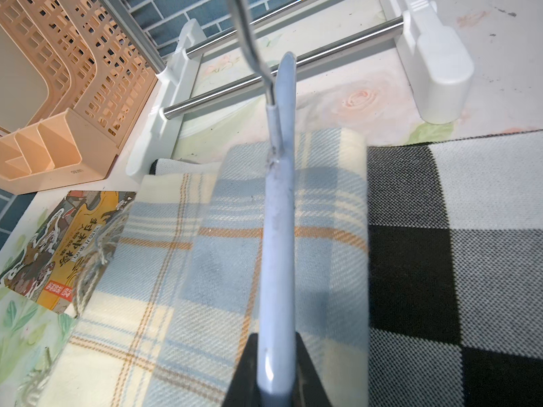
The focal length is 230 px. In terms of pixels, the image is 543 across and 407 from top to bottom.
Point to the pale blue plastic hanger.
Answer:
(278, 225)

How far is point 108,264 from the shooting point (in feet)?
0.844

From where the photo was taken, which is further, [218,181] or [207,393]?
[218,181]

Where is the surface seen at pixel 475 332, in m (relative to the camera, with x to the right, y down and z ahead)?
(0.129, 0.076, 0.144)

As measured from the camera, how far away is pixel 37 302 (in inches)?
11.06

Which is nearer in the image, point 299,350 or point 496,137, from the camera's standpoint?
point 299,350

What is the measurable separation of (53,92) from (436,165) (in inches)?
26.88

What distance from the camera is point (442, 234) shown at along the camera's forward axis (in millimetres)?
177

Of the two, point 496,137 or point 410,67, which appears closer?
point 496,137

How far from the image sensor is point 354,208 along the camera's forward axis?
187mm

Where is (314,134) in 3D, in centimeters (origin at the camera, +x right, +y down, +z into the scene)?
(4.3, -6.3, 23.2)

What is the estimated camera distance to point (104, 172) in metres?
0.406

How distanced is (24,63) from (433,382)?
751mm

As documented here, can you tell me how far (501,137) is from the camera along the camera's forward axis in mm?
195

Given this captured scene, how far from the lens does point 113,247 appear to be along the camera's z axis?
0.901 feet

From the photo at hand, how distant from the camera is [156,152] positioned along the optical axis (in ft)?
1.105

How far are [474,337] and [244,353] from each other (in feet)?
0.508

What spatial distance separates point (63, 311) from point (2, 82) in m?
0.454
